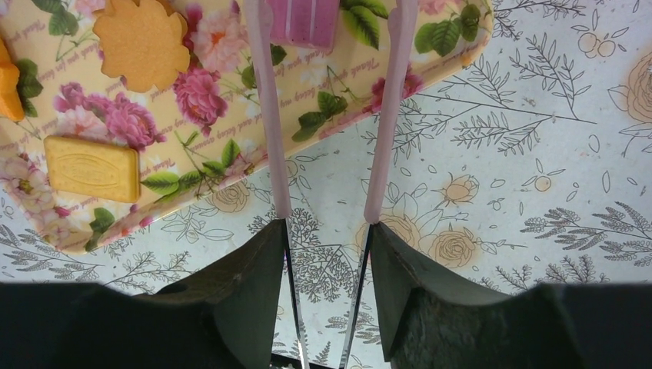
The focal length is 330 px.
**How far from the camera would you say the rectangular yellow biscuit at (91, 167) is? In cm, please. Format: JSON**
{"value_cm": 20}

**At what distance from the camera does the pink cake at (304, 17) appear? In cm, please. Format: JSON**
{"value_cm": 15}

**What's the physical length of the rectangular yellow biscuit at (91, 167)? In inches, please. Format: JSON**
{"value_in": 2}

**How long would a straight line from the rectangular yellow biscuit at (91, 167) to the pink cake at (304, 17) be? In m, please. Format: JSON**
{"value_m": 0.16}

